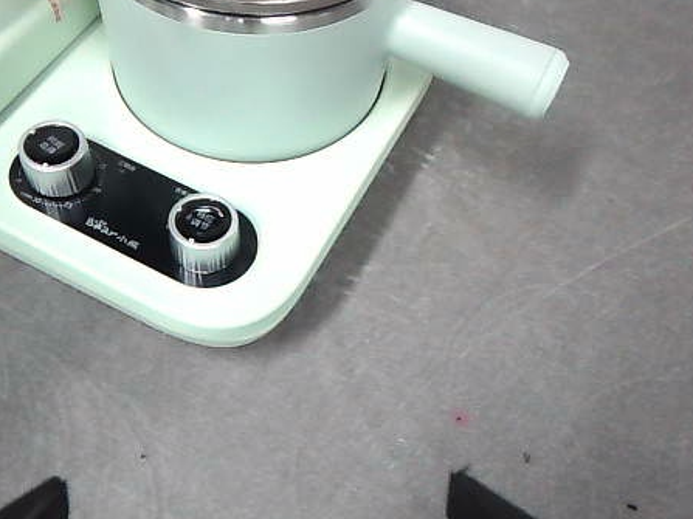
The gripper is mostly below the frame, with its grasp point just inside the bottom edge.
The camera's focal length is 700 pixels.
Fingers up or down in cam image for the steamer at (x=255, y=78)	up
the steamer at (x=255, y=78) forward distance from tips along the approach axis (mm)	231
